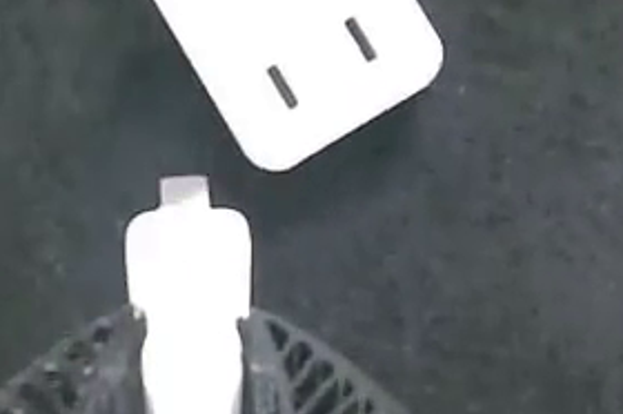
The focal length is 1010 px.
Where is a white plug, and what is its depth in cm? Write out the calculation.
Position in the image: (190, 277)
Endpoints: (143, 369), (241, 369)
Size in pixels = 241 − 143 = 98 px
True size ≈ 1.2 cm
Distance from the camera = focal length × true size ÷ size in pixels = 1010 × 1.2 ÷ 98 = 12.4 cm
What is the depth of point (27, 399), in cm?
10.9
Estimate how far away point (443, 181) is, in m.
0.155
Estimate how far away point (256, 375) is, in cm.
11.6
